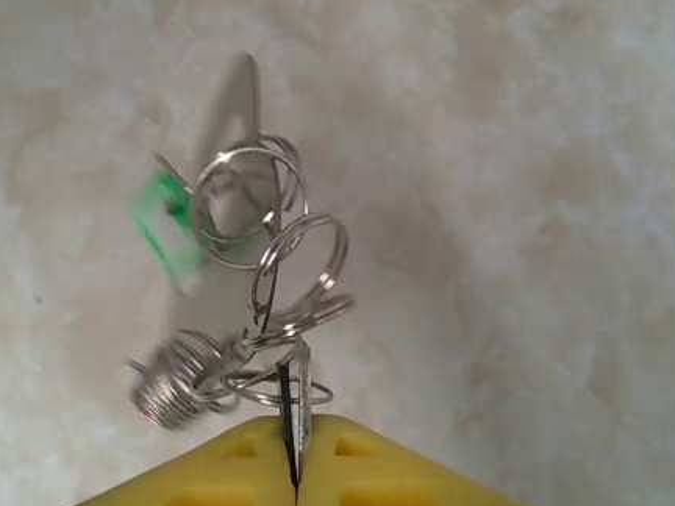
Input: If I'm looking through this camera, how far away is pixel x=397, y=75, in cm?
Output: 36.7 cm
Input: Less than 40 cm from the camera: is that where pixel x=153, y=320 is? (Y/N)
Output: Y
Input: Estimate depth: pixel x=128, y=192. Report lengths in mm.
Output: 305 mm
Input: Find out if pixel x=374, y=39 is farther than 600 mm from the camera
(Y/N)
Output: N
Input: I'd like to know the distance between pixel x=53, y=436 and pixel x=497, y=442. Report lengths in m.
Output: 0.233 m
